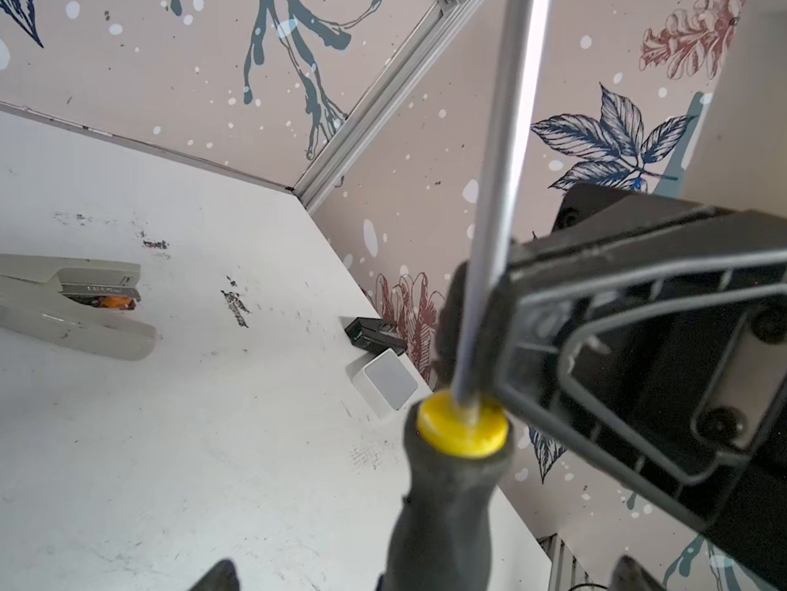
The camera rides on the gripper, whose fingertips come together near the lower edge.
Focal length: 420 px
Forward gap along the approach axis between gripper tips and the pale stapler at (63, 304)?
20.1 cm

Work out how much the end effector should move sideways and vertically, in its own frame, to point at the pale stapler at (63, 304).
left by 24.2 cm, down by 2.3 cm

